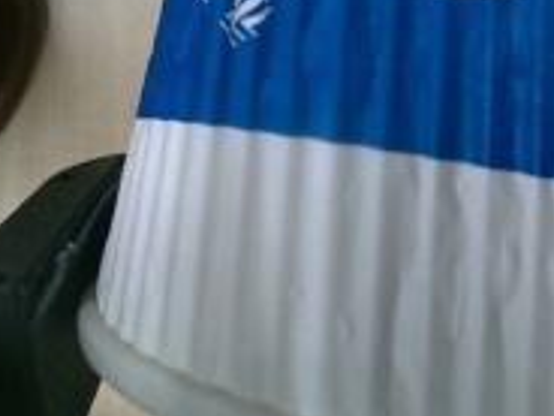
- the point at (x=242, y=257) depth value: 0.058 m
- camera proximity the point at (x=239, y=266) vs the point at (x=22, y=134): The point at (x=239, y=266)
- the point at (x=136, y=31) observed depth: 0.191 m
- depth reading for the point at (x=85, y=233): 0.079 m
